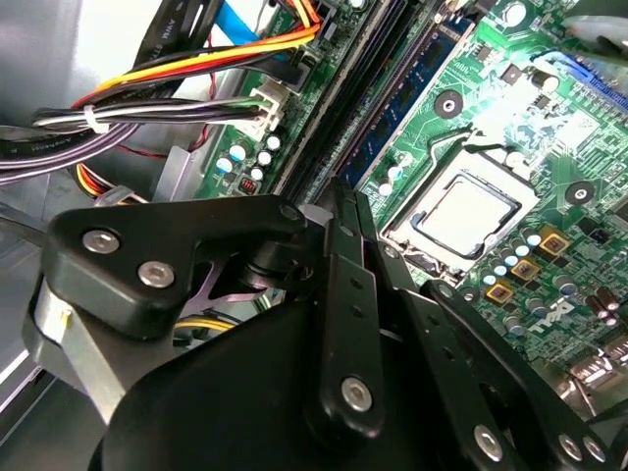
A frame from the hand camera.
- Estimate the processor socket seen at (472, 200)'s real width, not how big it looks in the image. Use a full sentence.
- The span of the processor socket seen at (472, 200) from edge to edge is 56 mm.
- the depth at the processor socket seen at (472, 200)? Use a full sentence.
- Seen from the camera, the processor socket seen at (472, 200) lies at a depth of 180 mm.
